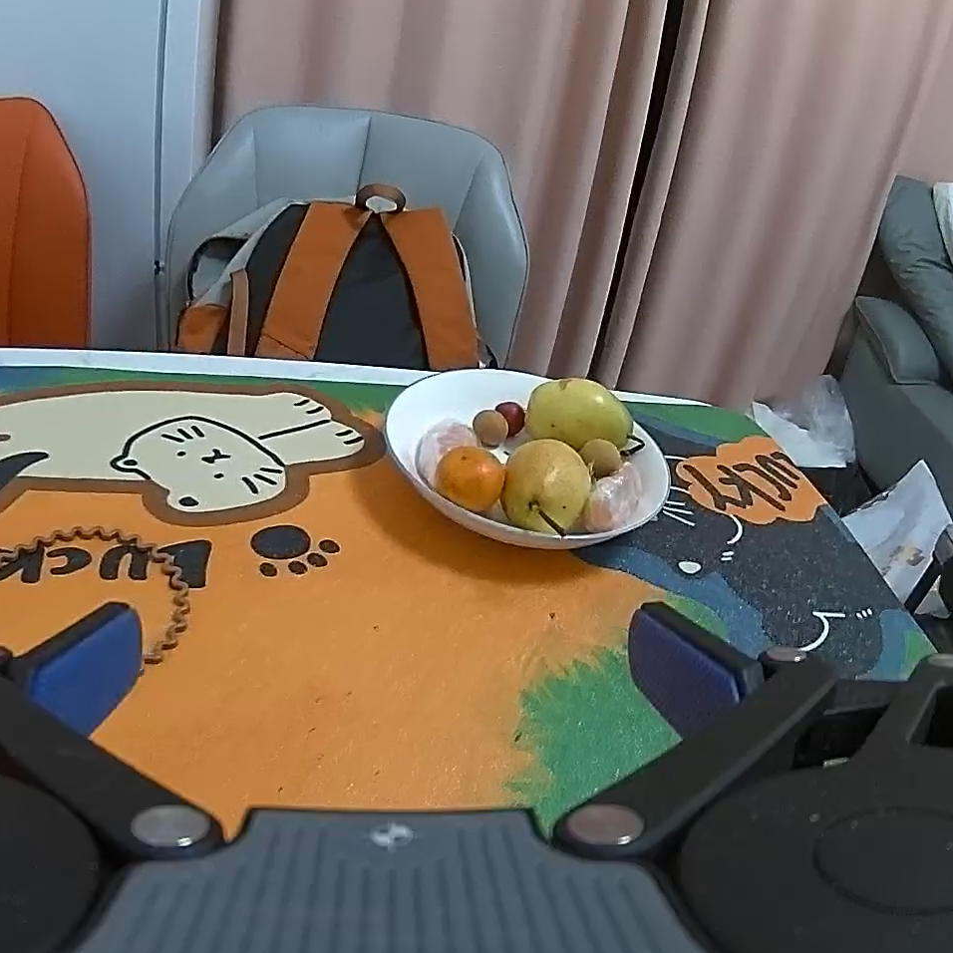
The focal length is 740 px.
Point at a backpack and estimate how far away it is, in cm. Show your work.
Pixel: (304, 278)
Endpoints: (191, 261), (468, 281)
Size in pixels = sqrt((468 - 191)^2 + (281 - 261)^2) = 278 px
True size: about 34.1 cm
Distance from the camera = focal length * true size / size in pixels = 740 * 34.1 / 278 = 90.8 cm
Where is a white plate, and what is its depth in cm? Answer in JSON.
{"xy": [448, 395], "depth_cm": 56.3}
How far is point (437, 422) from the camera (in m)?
0.544
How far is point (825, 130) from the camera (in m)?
1.553
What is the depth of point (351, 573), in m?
0.434
